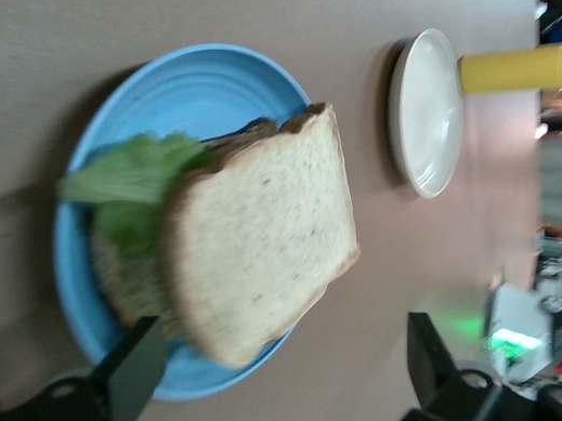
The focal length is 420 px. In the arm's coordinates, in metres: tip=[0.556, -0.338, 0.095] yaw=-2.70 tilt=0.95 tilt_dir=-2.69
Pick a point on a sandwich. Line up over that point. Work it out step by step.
Sandwich: pixel (222, 236)
Where the gripper would land: (214, 300)
Error right in the image ≈ 0.006 m
Error up in the image ≈ 0.029 m
Image right, in the arm's axes = (cos(yaw), sin(yaw)) = (cos(-2.70), sin(-2.70)) = (-0.904, -0.427)
Image up, in the arm's axes = (-sin(yaw), cos(yaw)) = (0.427, -0.904)
Move = error right × image right + error up × image up = 0.006 × (-0.904, -0.427) + 0.029 × (0.427, -0.904) = (0.007, -0.029) m
New position = tip + move = (0.556, -0.338) + (0.007, -0.029) = (0.563, -0.367) m
Length of the move = √(0.007² + (-0.029)²) = 0.030 m
Lined up before the move (within 0.02 m)? 0.030 ≥ 0.02, so no
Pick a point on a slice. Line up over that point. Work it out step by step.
Slice: pixel (259, 232)
Where the gripper would land: (214, 300)
Error right in the image ≈ 0.030 m
Error up in the image ≈ 0.026 m
Image right, in the arm's axes = (cos(yaw), sin(yaw)) = (cos(-2.70), sin(-2.70)) = (-0.904, -0.427)
Image up, in the arm's axes = (-sin(yaw), cos(yaw)) = (0.427, -0.904)
Move = error right × image right + error up × image up = 0.030 × (-0.904, -0.427) + 0.026 × (0.427, -0.904) = (-0.016, -0.036) m
New position = tip + move = (0.556, -0.338) + (-0.016, -0.036) = (0.540, -0.374) m
Length of the move = √((-0.016)² + (-0.036)²) = 0.039 m
Lined up before the move (within 0.02 m)? 0.039 ≥ 0.02, so no
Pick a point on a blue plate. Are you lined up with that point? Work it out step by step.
Blue plate: pixel (204, 90)
Where the gripper would land: (214, 300)
Error right in the image ≈ 0.042 m (measured parallel to the ground, though from here the point appears left of the landing spot)
Error up in the image ≈ 0.102 m
Image right, in the arm's axes = (cos(yaw), sin(yaw)) = (cos(-2.70), sin(-2.70)) = (-0.904, -0.427)
Image up, in the arm's axes = (-sin(yaw), cos(yaw)) = (0.427, -0.904)
Move = error right × image right + error up × image up = 0.042 × (-0.904, -0.427) + 0.102 × (0.427, -0.904) = (0.006, -0.110) m
New position = tip + move = (0.556, -0.338) + (0.006, -0.110) = (0.562, -0.448) m
Length of the move = √(0.006² + (-0.110)²) = 0.110 m
Lined up (within 0.02 m)? 0.110 ≥ 0.02, so no
